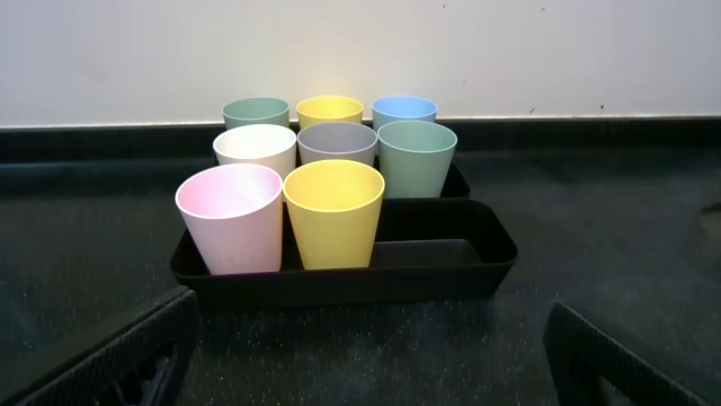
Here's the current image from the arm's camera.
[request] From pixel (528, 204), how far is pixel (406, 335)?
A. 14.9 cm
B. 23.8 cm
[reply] B.
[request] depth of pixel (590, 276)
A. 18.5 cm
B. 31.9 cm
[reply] B.
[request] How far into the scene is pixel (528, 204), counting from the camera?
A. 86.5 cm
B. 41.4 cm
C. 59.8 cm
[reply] B.
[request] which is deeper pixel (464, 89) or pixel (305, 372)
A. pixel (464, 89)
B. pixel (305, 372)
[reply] A.
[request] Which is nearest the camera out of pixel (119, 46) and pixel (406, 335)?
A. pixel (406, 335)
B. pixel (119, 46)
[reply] A.
